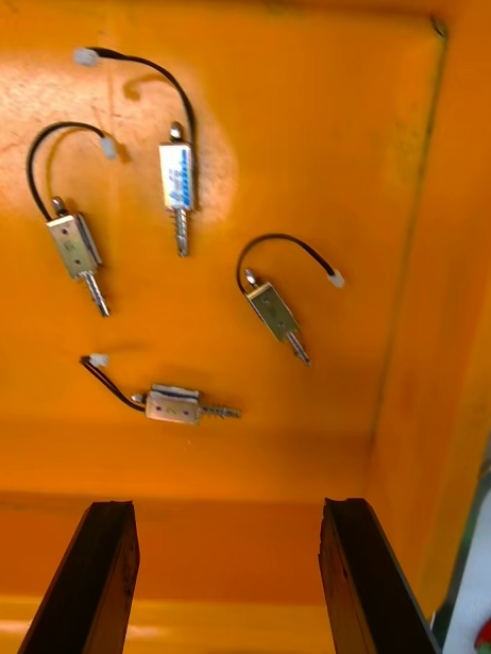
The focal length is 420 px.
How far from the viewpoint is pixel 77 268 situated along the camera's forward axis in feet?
0.66

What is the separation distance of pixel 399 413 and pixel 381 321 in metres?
0.05

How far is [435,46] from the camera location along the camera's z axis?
18.9 cm

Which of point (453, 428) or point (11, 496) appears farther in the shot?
point (11, 496)

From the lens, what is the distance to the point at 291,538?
0.25 m

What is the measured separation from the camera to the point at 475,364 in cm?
16.8

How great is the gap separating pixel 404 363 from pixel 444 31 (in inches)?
6.19

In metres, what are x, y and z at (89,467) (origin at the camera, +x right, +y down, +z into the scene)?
(-0.095, 0.086, 0.254)

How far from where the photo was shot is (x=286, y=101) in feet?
0.64

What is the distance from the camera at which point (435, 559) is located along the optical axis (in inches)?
7.83

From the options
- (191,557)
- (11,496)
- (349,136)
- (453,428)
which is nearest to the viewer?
(453,428)

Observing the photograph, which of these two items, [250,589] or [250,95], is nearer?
[250,95]

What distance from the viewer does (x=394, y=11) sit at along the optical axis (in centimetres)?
18.4

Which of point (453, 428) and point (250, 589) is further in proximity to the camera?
point (250, 589)

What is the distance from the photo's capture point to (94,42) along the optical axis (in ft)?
0.60

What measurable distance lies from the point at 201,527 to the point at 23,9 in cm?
28.0

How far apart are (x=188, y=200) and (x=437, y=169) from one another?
0.12 m

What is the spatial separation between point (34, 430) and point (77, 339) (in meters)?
0.07

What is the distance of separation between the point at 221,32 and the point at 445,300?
6.20 inches

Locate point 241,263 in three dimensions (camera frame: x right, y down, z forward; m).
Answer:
(-0.002, -0.033, 0.218)

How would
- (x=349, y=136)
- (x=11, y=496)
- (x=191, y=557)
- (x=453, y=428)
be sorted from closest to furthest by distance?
(x=453, y=428) → (x=349, y=136) → (x=191, y=557) → (x=11, y=496)

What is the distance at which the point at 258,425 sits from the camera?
9.80 inches

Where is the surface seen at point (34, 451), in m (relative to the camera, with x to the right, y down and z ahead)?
(-0.128, 0.075, 0.249)
